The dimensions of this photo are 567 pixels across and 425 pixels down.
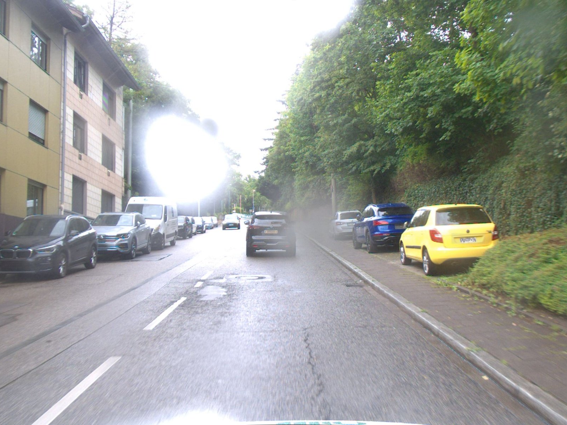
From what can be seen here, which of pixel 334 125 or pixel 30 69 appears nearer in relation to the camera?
pixel 30 69

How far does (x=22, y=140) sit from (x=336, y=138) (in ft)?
57.2

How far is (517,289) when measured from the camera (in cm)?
811

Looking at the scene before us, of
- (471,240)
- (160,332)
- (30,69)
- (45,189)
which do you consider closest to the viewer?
(160,332)

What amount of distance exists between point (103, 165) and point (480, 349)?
25856mm

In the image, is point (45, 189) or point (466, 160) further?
point (45, 189)

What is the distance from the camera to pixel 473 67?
11.8 metres

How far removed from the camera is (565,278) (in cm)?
723

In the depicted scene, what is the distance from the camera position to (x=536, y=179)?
1411 centimetres

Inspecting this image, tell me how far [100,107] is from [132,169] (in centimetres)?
999

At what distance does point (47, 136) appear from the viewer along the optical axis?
73.3 feet

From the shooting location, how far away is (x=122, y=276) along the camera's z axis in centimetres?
1473

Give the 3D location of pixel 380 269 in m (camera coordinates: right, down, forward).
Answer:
(2.47, 1.38, 14.55)

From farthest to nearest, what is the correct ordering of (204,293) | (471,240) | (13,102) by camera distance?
(13,102) → (471,240) → (204,293)

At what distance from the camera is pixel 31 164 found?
2056cm

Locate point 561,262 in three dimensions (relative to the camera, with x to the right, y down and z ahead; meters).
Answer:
(3.72, 0.64, 7.59)

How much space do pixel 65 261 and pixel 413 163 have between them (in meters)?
16.0

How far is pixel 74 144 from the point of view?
25512 mm

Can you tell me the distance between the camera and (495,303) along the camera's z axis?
8480mm

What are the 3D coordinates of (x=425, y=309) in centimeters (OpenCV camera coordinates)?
(207, 135, 834)

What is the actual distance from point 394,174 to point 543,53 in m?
23.5

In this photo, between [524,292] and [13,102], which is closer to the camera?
[524,292]

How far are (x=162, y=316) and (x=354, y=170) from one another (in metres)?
23.8
